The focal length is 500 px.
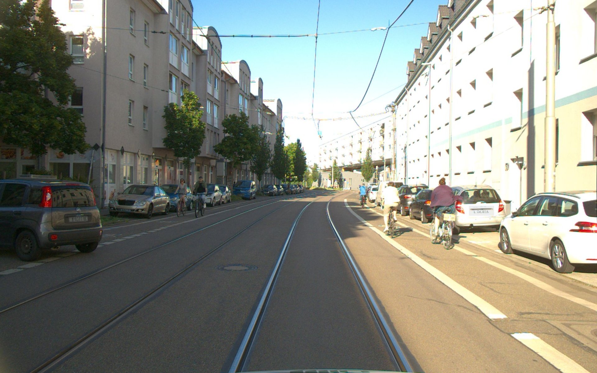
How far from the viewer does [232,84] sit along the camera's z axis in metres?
59.0

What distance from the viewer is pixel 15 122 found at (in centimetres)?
1887

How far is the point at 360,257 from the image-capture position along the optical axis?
1065cm

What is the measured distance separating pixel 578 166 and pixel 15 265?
1560 cm

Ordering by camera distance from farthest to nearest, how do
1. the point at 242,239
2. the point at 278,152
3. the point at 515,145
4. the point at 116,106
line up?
the point at 278,152 > the point at 116,106 > the point at 515,145 > the point at 242,239

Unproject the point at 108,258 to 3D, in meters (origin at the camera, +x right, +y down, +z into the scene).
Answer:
(-3.98, 1.45, 10.26)

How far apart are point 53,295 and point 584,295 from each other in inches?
306

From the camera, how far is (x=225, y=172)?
62.1 meters

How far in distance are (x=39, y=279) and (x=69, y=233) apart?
5.36ft

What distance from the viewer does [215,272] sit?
8.77 m

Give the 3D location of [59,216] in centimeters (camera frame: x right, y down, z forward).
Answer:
(-457, 59, 942)

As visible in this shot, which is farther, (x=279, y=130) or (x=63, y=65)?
(x=279, y=130)

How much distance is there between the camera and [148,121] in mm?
34064

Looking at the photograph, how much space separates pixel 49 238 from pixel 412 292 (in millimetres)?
6566

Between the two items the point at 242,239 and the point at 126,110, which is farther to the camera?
the point at 126,110

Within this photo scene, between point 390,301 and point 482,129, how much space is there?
2018cm

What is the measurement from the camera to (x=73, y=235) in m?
9.50

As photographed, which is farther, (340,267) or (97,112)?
(97,112)

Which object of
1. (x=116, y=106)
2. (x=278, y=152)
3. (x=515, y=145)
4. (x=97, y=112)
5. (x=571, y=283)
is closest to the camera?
(x=571, y=283)

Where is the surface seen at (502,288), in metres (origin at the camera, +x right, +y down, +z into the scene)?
(3.15, 1.58, 7.93)

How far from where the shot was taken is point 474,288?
774 cm

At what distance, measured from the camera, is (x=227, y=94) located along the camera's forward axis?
58.0 metres

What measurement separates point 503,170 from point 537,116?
381 centimetres
